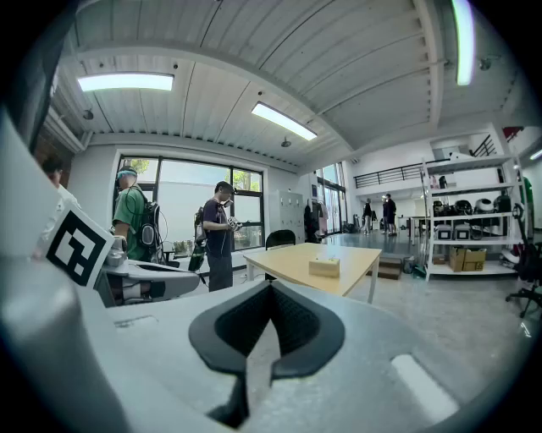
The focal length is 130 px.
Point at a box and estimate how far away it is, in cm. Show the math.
Location: (323, 268)
Endpoints: (308, 268), (340, 268)
Span in the image = 340 - 308 = 32 px
Actual span ≈ 16.7 cm
Depth = focal length · actual span / span in the image = 130 · 16.7 / 32 = 67.8 cm
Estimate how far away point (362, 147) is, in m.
2.257
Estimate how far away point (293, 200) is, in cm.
314.3
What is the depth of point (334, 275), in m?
0.592
